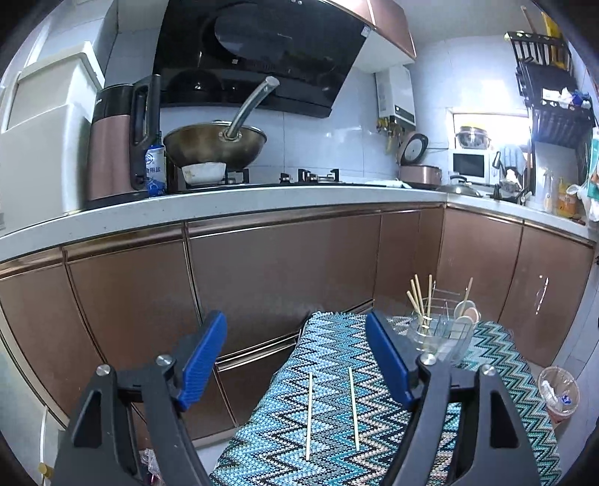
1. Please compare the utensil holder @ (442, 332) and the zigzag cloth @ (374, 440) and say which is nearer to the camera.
The zigzag cloth.
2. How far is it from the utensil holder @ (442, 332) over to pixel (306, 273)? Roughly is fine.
About 349 mm.
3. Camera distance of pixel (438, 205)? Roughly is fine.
About 945 mm.
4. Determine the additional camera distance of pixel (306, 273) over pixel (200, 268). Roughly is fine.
About 151 mm.
